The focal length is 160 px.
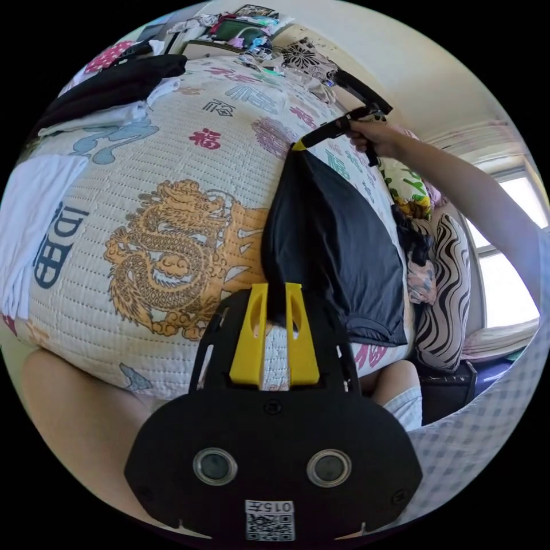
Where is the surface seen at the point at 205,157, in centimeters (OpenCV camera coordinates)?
(-10.9, -18.6, 18.4)

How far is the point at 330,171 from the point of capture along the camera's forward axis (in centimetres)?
33.0

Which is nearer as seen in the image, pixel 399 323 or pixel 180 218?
pixel 180 218

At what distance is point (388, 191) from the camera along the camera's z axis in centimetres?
94.4

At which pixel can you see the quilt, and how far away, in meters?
[172,172], 0.154 meters

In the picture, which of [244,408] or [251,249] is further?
[251,249]

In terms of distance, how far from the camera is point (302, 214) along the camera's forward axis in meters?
0.253

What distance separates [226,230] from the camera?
0.190 m

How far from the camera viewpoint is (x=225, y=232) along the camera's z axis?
0.619 ft

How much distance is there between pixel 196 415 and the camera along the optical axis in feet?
0.133

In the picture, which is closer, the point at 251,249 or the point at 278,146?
the point at 251,249

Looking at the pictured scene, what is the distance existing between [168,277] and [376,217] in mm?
551

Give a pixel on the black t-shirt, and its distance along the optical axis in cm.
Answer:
(332, 252), 25.8 cm

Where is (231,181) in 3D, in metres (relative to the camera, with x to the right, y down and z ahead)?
(-0.069, -0.148, 0.206)

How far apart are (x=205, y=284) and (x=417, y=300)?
0.977 metres

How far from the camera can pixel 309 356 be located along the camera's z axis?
0.231 feet

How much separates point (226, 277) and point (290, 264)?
90 mm

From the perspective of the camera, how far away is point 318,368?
0.214 feet

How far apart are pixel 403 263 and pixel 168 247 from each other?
94.3 cm
